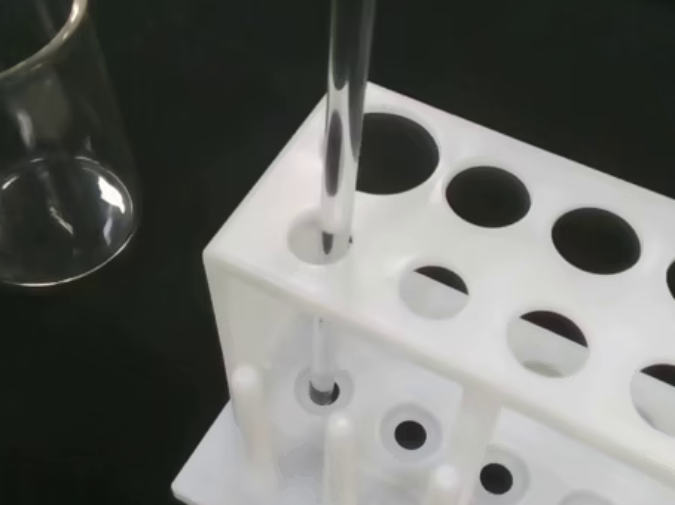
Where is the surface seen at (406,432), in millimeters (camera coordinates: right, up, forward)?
(21, -56, 282)

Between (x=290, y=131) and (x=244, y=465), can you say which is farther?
(x=290, y=131)

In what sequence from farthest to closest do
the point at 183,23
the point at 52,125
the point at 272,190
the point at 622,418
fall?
the point at 183,23, the point at 52,125, the point at 272,190, the point at 622,418

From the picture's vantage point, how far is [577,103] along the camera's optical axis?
0.363 metres

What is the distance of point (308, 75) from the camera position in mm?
373

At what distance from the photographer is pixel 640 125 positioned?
35.7cm

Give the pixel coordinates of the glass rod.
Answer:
(351, 64)

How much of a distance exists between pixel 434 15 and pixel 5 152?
0.669 feet

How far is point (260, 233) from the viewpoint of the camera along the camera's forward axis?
0.720 ft

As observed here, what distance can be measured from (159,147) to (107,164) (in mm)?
55

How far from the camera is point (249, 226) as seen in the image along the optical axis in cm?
22.1

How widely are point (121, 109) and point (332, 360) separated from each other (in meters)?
0.152

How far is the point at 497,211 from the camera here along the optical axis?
0.993 feet

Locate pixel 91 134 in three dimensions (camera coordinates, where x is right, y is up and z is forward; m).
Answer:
(-0.075, 0.036, 0.281)

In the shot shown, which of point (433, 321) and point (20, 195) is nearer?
point (433, 321)

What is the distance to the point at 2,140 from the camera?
257 millimetres

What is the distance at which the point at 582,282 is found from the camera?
0.692 ft

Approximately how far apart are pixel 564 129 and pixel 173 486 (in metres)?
0.199
